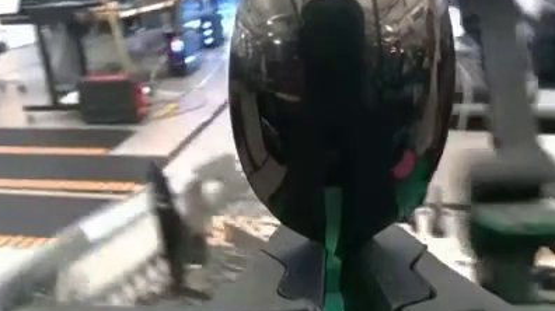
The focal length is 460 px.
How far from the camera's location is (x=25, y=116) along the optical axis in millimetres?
3933

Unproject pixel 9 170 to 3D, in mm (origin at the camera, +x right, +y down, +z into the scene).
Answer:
(-1712, 92, 2958)

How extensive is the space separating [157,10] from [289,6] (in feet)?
17.018

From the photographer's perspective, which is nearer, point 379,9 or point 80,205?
point 379,9

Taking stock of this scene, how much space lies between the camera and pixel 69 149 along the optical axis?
3.214m

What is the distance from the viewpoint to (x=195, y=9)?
5.194 m

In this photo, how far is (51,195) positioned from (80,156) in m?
0.531

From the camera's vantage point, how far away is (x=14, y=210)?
8.128ft

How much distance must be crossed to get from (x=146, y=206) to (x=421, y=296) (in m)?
0.275

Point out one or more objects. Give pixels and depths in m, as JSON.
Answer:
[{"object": "spoon", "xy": [342, 62], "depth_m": 0.068}]

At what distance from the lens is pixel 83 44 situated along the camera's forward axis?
158.38 inches

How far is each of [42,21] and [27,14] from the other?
121 mm

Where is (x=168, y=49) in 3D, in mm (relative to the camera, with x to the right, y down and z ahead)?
(-1150, -1128, 4830)

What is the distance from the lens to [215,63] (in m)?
5.140

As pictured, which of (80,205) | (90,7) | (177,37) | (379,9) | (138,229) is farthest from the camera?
(177,37)

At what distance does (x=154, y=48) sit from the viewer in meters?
4.833

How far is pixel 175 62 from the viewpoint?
4770 millimetres

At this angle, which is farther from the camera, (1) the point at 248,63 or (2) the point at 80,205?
(2) the point at 80,205
